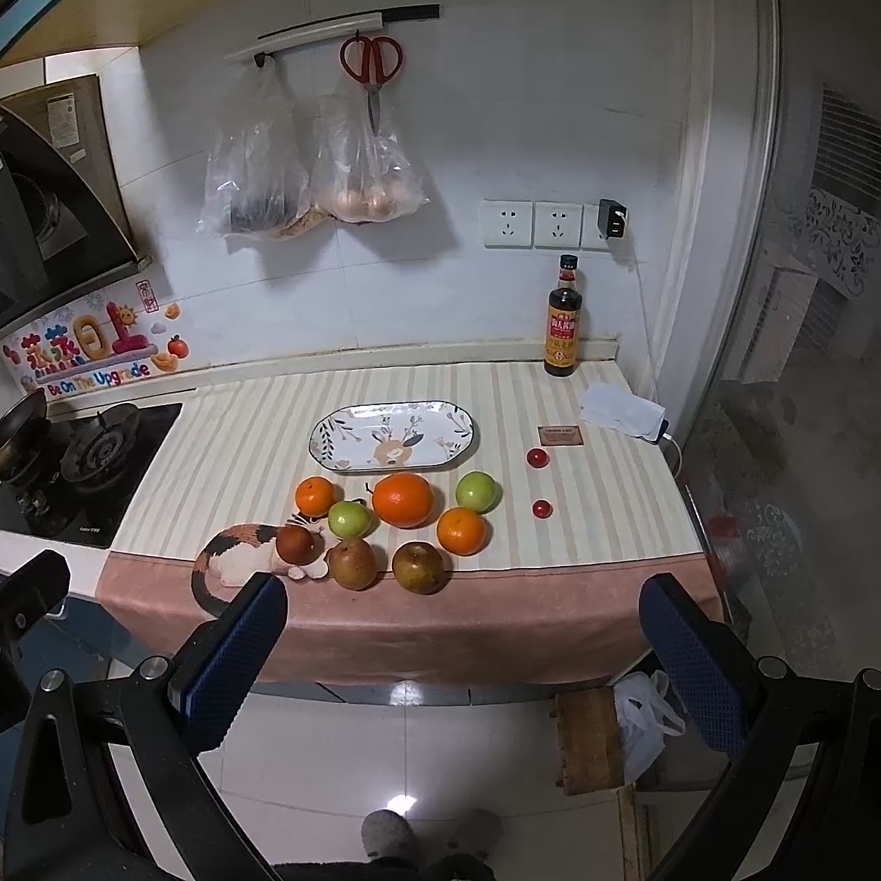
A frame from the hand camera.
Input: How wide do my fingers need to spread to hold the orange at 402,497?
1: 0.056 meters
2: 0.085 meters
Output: 2
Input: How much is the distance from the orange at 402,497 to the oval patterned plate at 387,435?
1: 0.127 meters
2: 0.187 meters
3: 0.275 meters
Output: 2
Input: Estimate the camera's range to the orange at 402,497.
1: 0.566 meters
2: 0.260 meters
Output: 1
